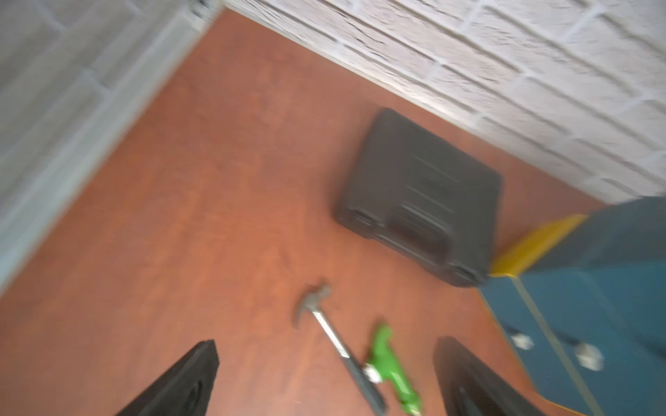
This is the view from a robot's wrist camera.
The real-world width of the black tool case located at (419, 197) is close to 22.8 cm.
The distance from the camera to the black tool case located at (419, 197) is 33.8 cm.
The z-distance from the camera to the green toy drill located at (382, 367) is 31.0 cm.
